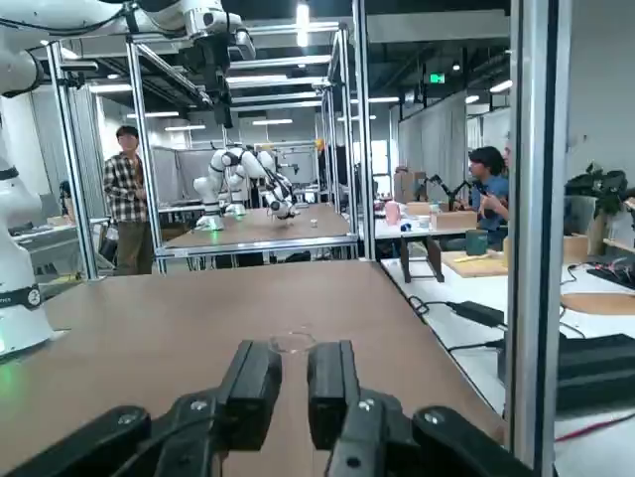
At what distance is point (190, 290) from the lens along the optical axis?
4.467 feet

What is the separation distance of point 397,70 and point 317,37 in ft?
13.10

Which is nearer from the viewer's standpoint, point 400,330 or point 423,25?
point 400,330

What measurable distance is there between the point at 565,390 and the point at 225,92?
86.0 centimetres

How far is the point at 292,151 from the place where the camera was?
617.6 centimetres

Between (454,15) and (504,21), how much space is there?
26.68 inches

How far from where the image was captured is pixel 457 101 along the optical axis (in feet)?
20.50

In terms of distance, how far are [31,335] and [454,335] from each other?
100.9 cm

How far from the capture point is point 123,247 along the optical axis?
3859 mm

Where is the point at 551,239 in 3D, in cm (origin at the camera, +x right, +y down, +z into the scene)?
(23.8, -0.3, 39.3)

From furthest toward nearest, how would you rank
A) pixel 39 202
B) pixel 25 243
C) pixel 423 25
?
pixel 423 25 → pixel 25 243 → pixel 39 202

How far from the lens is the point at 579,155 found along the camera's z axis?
171.58 inches

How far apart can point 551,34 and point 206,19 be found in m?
0.69

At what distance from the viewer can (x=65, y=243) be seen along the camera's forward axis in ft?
14.19

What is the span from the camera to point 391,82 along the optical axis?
6.42m

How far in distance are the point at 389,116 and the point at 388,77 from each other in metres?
0.64

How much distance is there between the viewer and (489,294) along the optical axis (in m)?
1.12

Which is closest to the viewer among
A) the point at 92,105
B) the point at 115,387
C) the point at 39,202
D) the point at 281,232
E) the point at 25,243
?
the point at 115,387

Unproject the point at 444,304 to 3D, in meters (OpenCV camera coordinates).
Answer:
(0.342, 0.172, 1.061)

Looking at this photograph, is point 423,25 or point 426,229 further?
point 423,25

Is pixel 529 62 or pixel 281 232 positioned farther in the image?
pixel 281 232

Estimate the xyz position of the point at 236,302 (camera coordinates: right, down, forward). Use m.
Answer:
(-0.261, 0.186, 1.192)

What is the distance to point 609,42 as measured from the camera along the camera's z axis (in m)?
3.92
